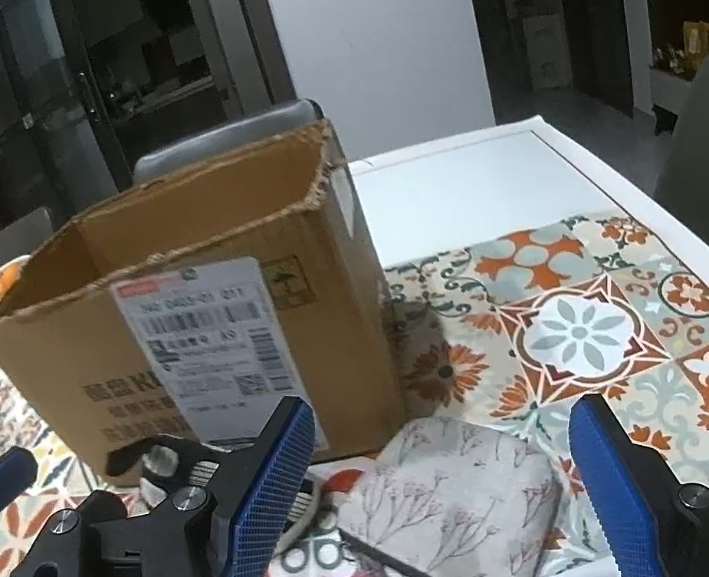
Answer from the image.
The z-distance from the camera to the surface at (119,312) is 199 mm.
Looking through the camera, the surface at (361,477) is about 229 mm away.
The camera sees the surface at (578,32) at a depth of 2685 mm.
